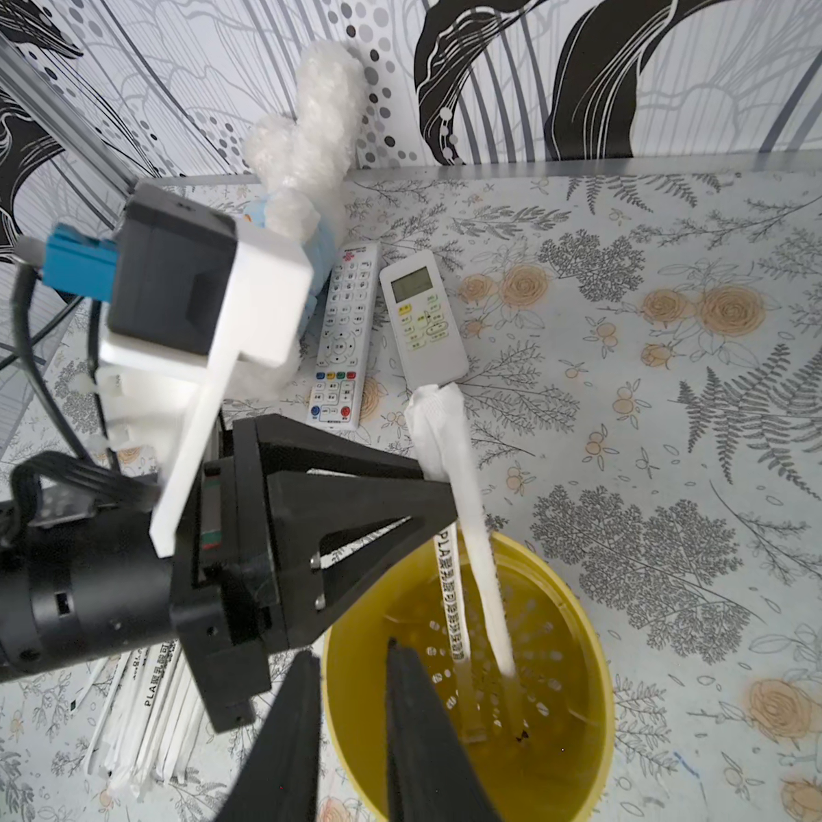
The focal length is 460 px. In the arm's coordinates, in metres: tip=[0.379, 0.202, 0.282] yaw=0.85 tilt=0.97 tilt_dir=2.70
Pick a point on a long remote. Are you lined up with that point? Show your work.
Long remote: at (348, 315)
Spot straight below the gripper: (470, 662)
Offset right in the image ≈ -0.100 m
Offset up in the image ≈ 0.271 m
Image right, in the arm's axes = (cos(yaw), sin(yaw)) = (cos(0.85), sin(0.85)) = (0.660, 0.751)
Image up, in the arm's axes = (-sin(yaw), cos(yaw)) = (-0.751, 0.660)
Move = offset right × image right + offset up × image up = -0.100 × (0.660, 0.751) + 0.271 × (-0.751, 0.660) = (-0.270, 0.104) m
Goal = tip + move = (0.379, 0.202) + (-0.270, 0.104) = (0.109, 0.306) m
Length of the move = √((-0.270)² + 0.104²) = 0.289 m
Lined up (within 0.02 m)? 0.289 ≥ 0.02, so no
